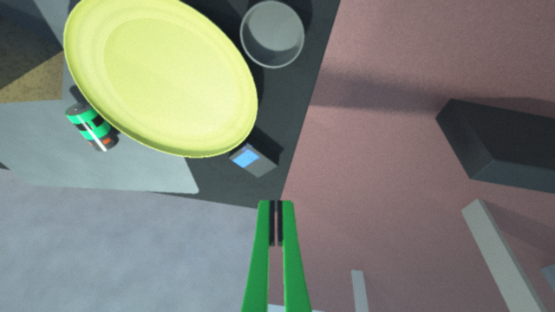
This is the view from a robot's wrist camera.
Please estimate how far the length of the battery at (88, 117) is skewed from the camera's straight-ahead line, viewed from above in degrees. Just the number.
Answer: 8
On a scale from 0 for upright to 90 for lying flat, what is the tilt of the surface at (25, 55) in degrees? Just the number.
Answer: 0
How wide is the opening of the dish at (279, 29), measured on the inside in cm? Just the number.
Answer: 6
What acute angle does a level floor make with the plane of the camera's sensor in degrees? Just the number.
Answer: 47
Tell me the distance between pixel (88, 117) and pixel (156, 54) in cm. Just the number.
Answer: 13
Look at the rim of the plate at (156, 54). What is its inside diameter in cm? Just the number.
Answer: 20
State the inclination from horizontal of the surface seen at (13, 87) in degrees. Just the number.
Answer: 90
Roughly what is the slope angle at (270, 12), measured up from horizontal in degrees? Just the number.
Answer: 0
